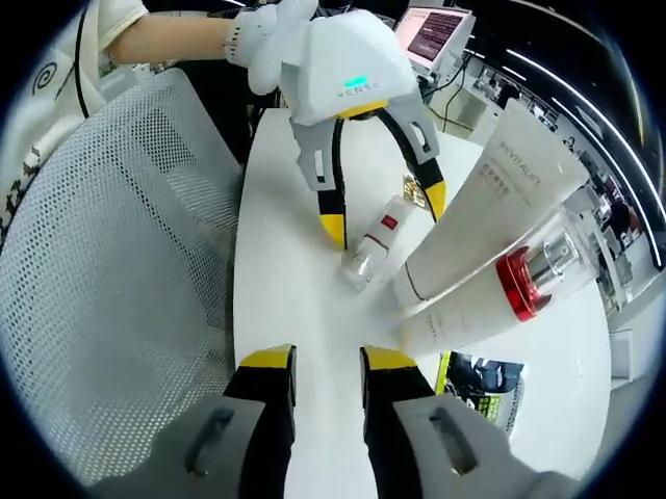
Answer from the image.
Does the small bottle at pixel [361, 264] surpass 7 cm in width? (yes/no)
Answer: No.
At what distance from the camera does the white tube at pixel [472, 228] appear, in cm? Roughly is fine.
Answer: 11 cm.
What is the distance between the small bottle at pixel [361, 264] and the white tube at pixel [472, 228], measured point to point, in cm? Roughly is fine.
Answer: 10 cm.
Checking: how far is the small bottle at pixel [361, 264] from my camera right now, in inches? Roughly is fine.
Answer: 7 in.
